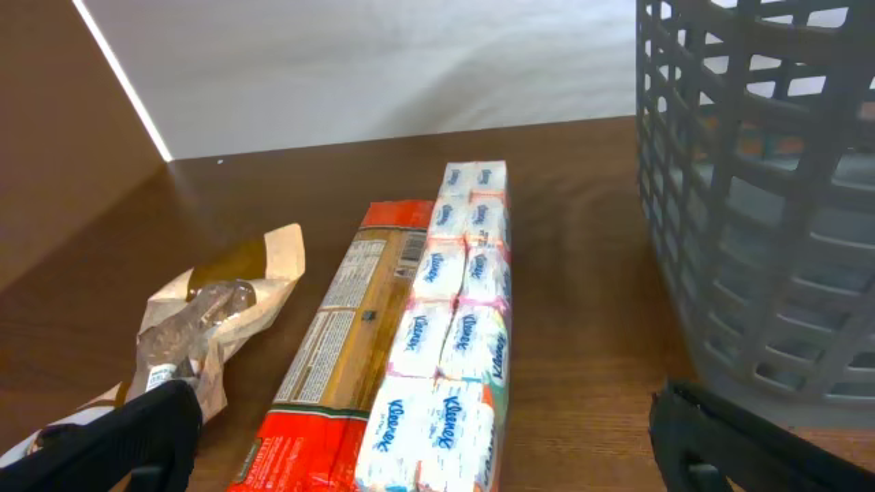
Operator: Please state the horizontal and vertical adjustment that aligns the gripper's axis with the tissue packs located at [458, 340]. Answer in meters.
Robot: Go 0.011m right and 0.070m down.
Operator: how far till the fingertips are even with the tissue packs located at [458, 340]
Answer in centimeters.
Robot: Roughly 11.2cm.
